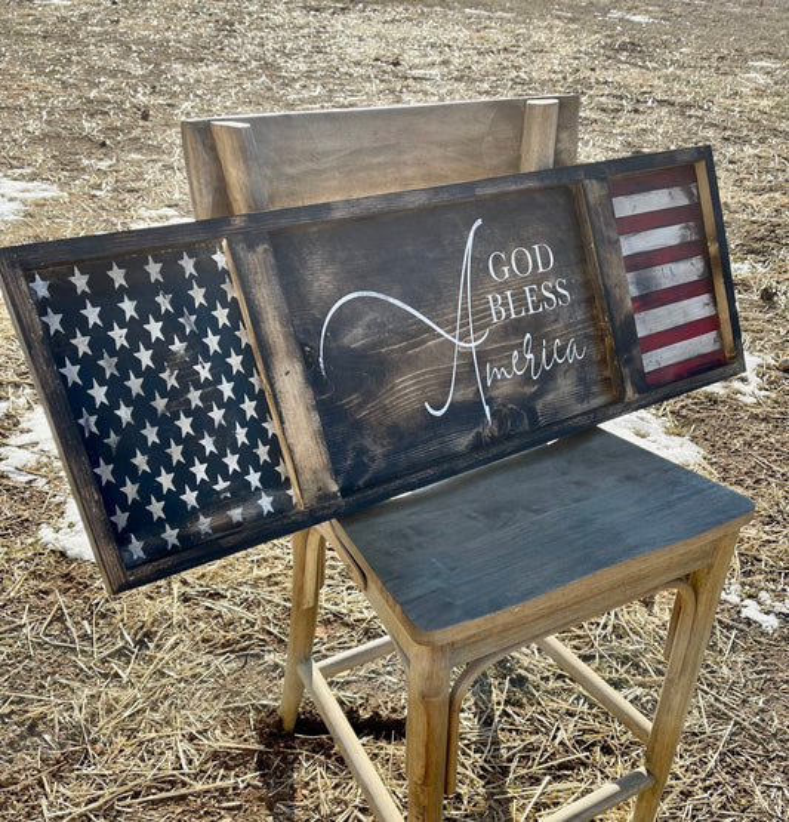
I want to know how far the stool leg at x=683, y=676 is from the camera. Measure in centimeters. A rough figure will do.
136

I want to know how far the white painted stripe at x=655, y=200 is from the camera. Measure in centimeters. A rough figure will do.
143

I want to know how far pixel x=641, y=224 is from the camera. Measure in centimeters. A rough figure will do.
142

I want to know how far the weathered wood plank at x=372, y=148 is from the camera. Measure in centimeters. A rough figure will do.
136

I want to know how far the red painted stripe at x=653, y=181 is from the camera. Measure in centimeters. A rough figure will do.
143

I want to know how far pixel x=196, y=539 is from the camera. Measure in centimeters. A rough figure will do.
118

